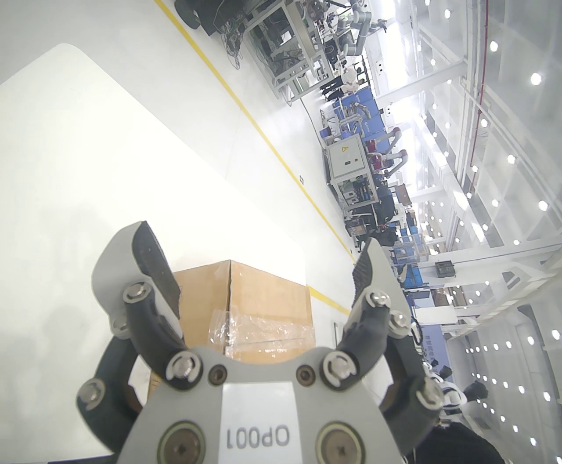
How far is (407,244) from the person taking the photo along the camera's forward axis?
6.734 meters

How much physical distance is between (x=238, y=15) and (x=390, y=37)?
4493mm

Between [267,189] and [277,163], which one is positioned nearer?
[267,189]

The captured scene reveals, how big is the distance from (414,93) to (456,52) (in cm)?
114.4

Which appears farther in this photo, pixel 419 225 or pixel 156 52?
pixel 419 225

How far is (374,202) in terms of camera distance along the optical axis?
539.1cm

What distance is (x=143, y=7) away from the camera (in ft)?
4.268

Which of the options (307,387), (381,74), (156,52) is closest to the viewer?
(307,387)

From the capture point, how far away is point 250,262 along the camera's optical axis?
651mm

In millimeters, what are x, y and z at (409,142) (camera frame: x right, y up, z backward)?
(4322, 2626, -6200)

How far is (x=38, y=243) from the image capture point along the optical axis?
0.258 meters

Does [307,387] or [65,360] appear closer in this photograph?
[307,387]

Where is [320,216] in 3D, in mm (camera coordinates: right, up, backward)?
(962, 232, -3786)

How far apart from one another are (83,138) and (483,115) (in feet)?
23.460

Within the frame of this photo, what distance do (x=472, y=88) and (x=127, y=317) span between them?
701.6 cm

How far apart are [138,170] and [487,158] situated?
7463 millimetres

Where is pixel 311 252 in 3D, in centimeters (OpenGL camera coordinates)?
(63.8, -33.6, -300.5)

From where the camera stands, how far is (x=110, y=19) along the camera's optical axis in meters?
1.071

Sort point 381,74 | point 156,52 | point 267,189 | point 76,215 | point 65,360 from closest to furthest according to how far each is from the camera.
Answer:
point 65,360 → point 76,215 → point 156,52 → point 267,189 → point 381,74

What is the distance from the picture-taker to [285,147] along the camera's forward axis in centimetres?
307.3

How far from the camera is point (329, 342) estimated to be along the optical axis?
2.857 meters

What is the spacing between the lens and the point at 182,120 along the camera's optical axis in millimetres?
1426

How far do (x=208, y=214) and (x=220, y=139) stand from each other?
1.421m
